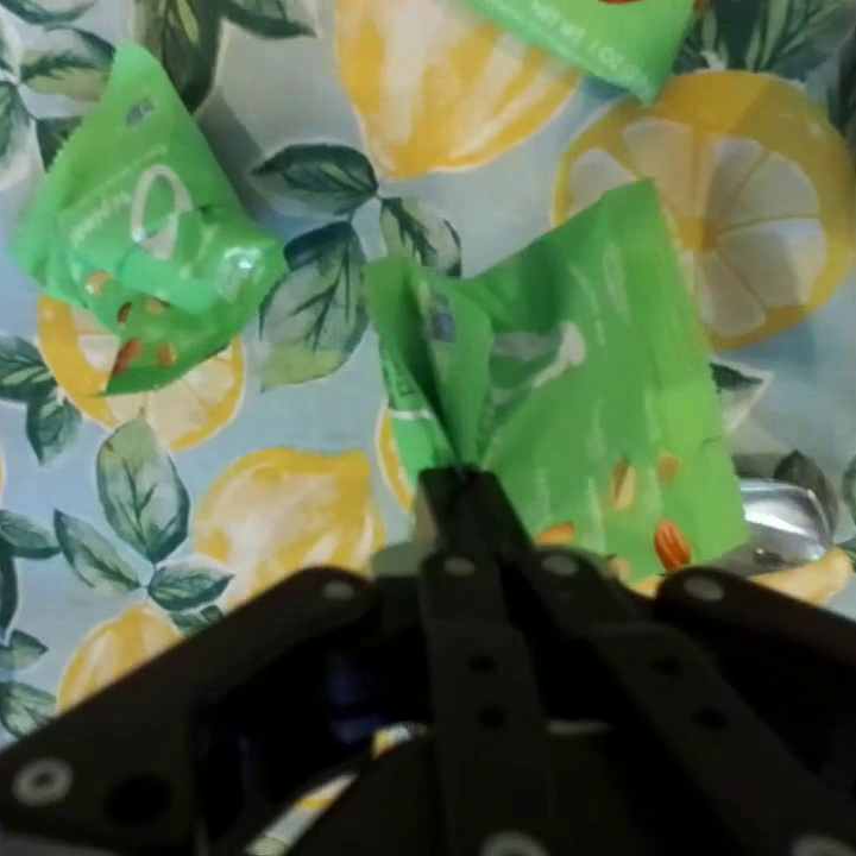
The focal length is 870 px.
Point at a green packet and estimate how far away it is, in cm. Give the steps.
Position in the image: (142, 245)
Endpoints: (70, 136), (216, 351)
Size in the image = √((216 − 70)² + (351 − 136)²) = 260 px
Actual size ≈ 7.9 cm
Distance from the camera = focal length × actual size ÷ size in the image = 870 × 7.9 ÷ 260 = 26.4 cm
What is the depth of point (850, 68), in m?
0.217
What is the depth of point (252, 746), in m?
0.105
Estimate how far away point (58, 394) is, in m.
0.314
